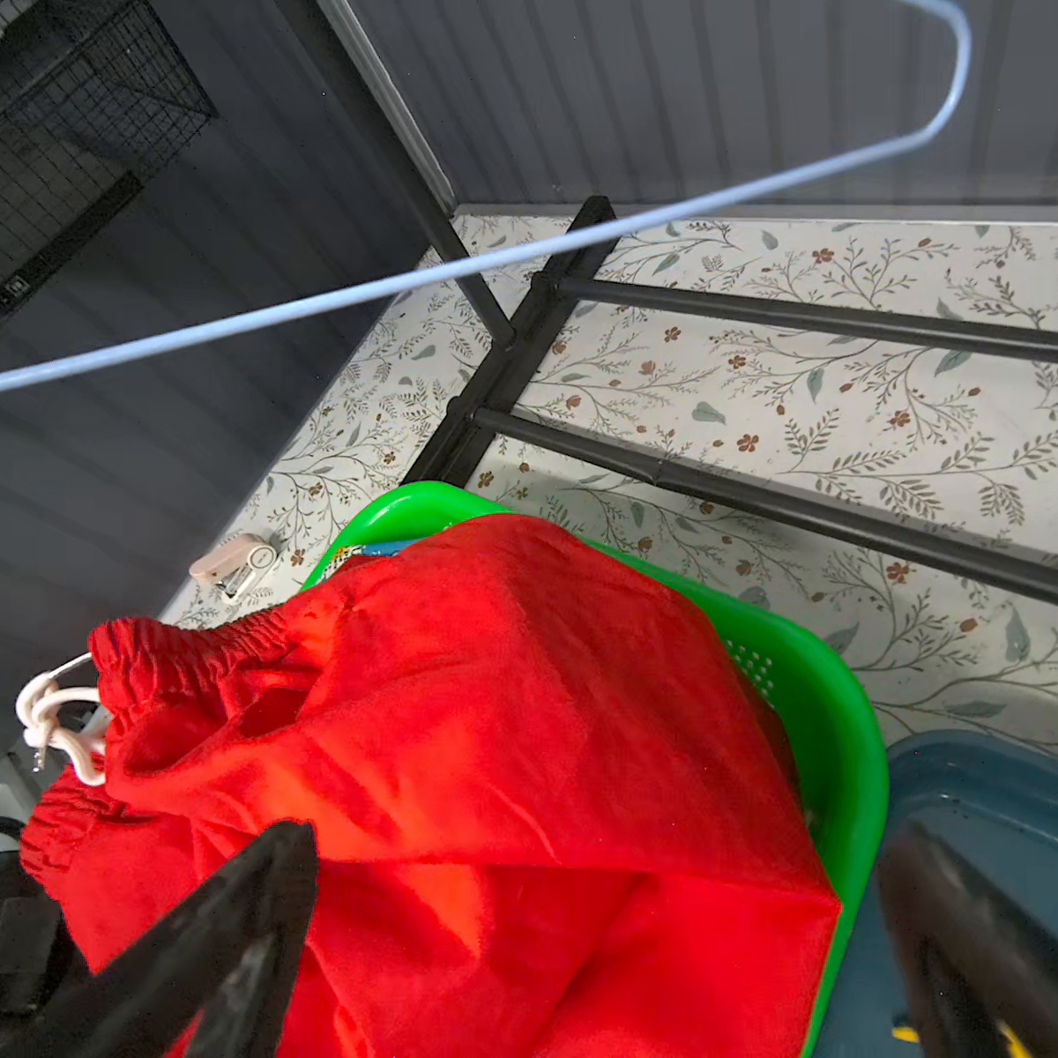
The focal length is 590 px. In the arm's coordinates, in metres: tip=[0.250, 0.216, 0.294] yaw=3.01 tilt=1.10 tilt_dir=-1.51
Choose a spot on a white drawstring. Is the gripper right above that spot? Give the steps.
White drawstring: pixel (45, 696)
Going straight down, the gripper lands at: (742, 910)
Gap right in the image: about -0.253 m
Gap up in the image: about 0.063 m
Image right, in the arm's axes = (cos(yaw), sin(yaw)) = (cos(3.01), sin(3.01)) = (-0.991, 0.131)
Image up, in the arm's axes = (-sin(yaw), cos(yaw)) = (-0.131, -0.991)
Move = gap right * image right + gap up * image up = -0.253 * (-0.991, 0.131) + 0.063 * (-0.131, -0.991) = (0.242, -0.096) m
Goal = tip + move = (0.250, 0.216) + (0.242, -0.096) = (0.492, 0.120) m
Length of the move = sqrt(0.242^2 + (-0.096)^2) = 0.260 m
Lined up (within 0.02 m)? 0.260 >= 0.02, so no
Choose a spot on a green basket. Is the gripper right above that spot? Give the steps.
Green basket: pixel (821, 703)
Going straight down, the gripper lands at: (742, 910)
Gap right in the image: about 0.037 m
Gap up in the image: about 0.079 m
Image right, in the arm's axes = (cos(yaw), sin(yaw)) = (cos(3.01), sin(3.01)) = (-0.991, 0.131)
Image up, in the arm's axes = (-sin(yaw), cos(yaw)) = (-0.131, -0.991)
Move = gap right * image right + gap up * image up = 0.037 * (-0.991, 0.131) + 0.079 * (-0.131, -0.991) = (-0.047, -0.073) m
Goal = tip + move = (0.250, 0.216) + (-0.047, -0.073) = (0.203, 0.143) m
Length of the move = sqrt((-0.047)^2 + (-0.073)^2) = 0.087 m
Lined up (within 0.02 m)? 0.087 >= 0.02, so no
